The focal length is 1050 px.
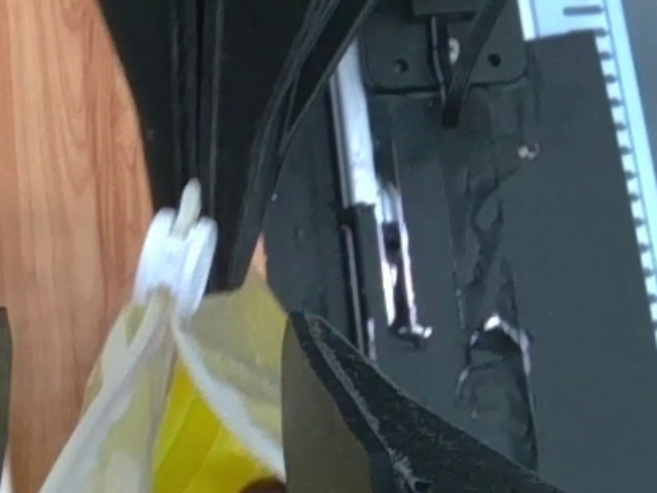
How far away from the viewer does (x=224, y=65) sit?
5.74 inches

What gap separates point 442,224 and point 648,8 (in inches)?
5.54

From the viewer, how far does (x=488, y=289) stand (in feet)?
1.47

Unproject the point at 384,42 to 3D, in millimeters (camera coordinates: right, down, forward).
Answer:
(22, -89, 465)

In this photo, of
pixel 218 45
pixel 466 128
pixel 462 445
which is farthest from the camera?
pixel 466 128

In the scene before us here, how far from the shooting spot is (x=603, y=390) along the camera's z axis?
1.456 ft

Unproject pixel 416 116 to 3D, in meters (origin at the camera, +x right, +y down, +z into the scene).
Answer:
(0.036, -0.056, 0.464)

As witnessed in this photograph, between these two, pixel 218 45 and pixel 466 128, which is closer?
pixel 218 45

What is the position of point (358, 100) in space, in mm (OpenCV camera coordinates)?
(11, -64, 463)

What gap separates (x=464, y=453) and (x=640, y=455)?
14.15 inches

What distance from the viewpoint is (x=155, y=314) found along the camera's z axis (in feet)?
0.53

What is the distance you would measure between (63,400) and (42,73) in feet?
0.47

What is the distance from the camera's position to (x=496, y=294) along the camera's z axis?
0.45m

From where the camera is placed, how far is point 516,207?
459 millimetres

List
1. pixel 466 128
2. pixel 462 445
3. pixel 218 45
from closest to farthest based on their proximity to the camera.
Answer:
1. pixel 462 445
2. pixel 218 45
3. pixel 466 128

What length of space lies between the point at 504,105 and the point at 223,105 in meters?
0.33

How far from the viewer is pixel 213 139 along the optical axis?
156 mm

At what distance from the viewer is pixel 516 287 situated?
0.45 meters

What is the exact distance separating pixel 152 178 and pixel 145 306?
0.02 m

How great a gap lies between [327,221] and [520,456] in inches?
4.80

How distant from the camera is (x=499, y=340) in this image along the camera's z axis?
0.44m

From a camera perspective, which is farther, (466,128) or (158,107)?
(466,128)
